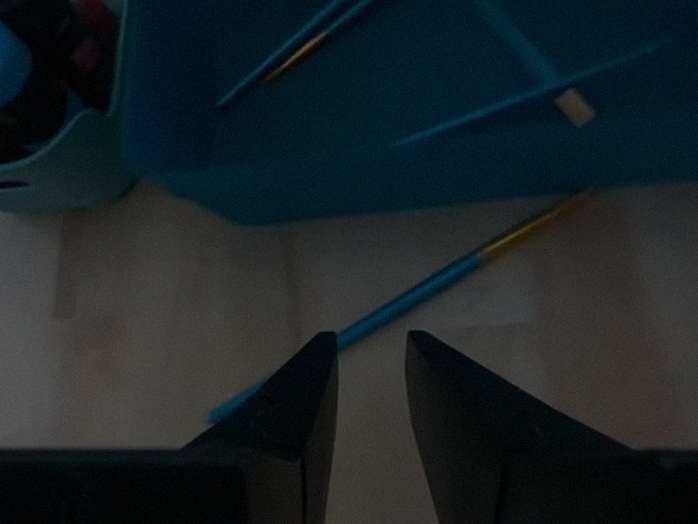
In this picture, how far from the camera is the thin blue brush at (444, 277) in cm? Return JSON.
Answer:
{"answer_cm": 19.9}
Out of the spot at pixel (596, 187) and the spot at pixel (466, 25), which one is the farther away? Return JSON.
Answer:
{"answer": "spot at pixel (466, 25)"}
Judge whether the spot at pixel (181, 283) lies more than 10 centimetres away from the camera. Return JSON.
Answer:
{"answer": true}
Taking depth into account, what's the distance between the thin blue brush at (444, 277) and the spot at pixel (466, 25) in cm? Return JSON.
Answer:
{"answer_cm": 12.9}
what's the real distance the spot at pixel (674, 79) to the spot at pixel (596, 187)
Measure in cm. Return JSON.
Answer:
{"answer_cm": 6.3}
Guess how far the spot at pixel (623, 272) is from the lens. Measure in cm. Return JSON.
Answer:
{"answer_cm": 19.5}
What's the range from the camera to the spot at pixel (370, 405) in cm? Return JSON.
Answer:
{"answer_cm": 19.2}
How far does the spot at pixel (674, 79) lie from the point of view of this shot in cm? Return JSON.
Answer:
{"answer_cm": 21.2}
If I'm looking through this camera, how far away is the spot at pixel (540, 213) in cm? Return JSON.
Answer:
{"answer_cm": 20.4}
